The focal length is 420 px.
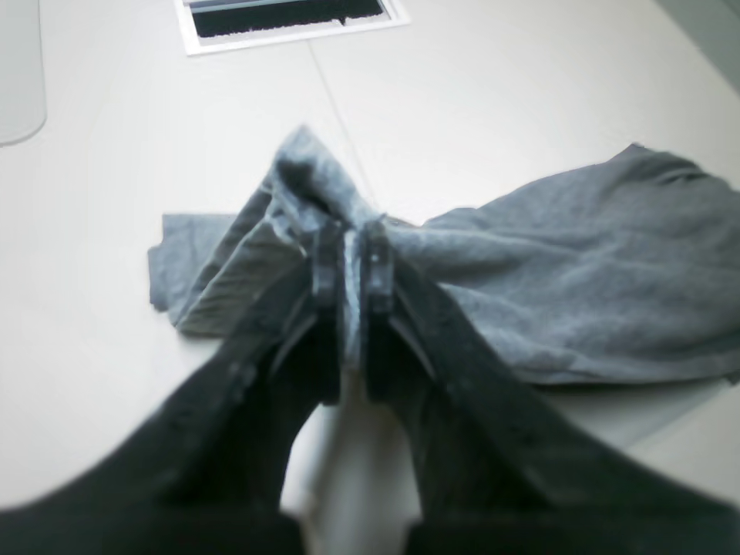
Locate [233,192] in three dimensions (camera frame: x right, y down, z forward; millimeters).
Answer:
(-115, -72, 351)

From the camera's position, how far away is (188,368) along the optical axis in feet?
0.93

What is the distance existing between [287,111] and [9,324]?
0.28 m

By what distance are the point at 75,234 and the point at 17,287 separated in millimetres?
55

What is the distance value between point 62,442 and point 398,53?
1.478ft

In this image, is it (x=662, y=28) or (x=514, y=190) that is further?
(x=662, y=28)

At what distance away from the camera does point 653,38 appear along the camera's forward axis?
0.49 metres

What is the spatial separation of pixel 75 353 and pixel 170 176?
0.524 feet

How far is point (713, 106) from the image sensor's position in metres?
0.45

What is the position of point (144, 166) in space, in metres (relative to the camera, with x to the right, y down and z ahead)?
(-0.194, -0.095, 0.355)

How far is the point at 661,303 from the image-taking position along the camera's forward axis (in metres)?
0.30

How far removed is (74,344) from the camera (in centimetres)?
28.3

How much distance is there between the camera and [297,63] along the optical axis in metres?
0.43

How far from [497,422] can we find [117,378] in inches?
11.47

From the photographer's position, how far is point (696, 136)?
0.42m

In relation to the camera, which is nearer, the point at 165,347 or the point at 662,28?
the point at 165,347

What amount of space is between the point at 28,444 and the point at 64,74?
1.133 feet

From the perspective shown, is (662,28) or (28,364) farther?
(662,28)

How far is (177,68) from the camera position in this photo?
41.2 centimetres

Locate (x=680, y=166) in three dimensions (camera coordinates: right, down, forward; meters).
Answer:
(0.267, -0.096, 0.367)

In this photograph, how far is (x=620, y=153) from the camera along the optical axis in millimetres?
376
